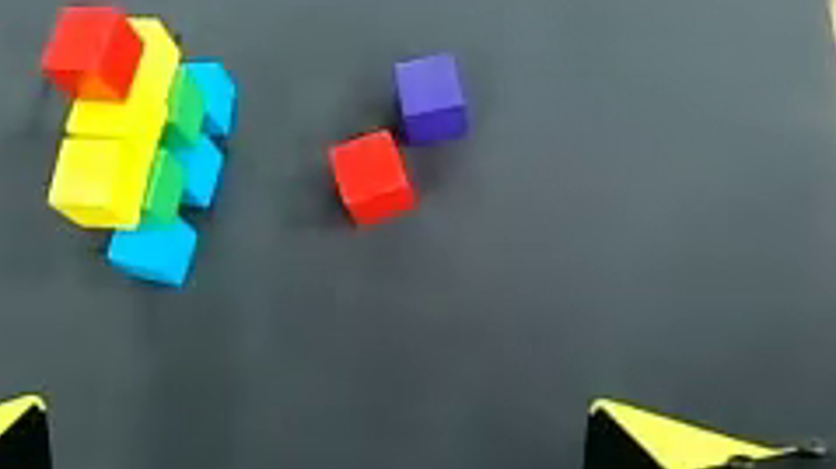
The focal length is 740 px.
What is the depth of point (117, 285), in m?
0.372
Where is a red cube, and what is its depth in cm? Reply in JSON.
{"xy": [369, 162], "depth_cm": 33.8}
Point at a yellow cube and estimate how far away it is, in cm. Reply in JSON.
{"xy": [96, 187], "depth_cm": 29.7}
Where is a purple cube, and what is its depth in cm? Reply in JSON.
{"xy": [431, 92], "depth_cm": 34.6}
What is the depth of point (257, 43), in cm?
41.9
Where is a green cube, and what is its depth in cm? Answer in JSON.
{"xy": [183, 124], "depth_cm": 34.7}
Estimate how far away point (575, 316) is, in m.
0.314
